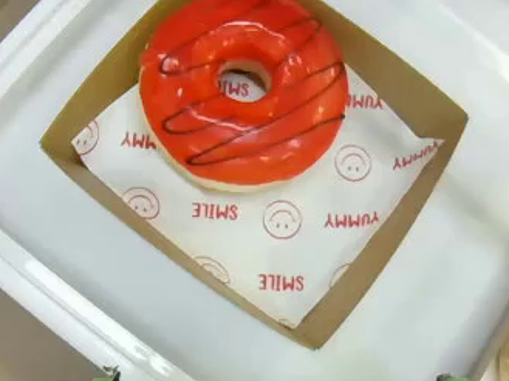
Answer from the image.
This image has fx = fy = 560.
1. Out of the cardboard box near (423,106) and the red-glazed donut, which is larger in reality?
the cardboard box
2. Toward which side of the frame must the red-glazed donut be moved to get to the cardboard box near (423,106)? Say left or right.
right
